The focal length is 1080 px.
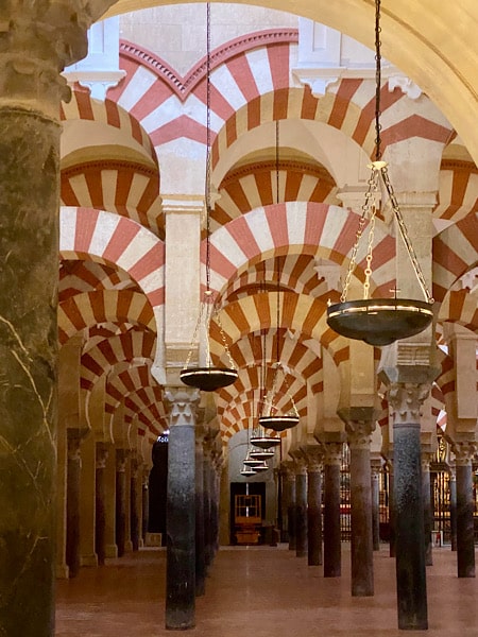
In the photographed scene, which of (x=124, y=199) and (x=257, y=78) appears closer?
(x=257, y=78)

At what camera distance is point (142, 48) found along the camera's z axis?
9391 millimetres

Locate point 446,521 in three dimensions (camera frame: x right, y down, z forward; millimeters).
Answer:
(5209, 5102, 27047)

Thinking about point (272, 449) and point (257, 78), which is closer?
point (257, 78)

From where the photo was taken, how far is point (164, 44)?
945 cm

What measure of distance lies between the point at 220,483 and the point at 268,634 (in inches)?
762

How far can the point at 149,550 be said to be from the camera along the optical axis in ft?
79.8

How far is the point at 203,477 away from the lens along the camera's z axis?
1480 centimetres

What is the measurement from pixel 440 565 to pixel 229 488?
1471 centimetres

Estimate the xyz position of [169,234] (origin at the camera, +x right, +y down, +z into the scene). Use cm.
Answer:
(-60, -73, 936)

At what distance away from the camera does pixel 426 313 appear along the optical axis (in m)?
5.62

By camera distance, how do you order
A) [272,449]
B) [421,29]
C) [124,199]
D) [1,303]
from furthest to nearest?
[272,449], [124,199], [421,29], [1,303]

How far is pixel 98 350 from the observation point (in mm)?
16156

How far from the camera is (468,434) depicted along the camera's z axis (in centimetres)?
1587

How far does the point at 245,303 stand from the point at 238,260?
3.88 meters

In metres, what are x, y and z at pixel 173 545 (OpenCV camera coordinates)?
(-0.56, 1.95, 9.28)

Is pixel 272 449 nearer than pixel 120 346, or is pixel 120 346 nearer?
pixel 120 346

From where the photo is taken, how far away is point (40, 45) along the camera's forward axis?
3.38m

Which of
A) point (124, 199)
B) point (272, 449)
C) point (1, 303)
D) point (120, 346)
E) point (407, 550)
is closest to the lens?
point (1, 303)

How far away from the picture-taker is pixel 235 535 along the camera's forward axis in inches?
1155

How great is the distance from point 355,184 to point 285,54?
219 centimetres

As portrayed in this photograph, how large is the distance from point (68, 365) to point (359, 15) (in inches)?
398

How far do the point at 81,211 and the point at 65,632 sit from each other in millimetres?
3632
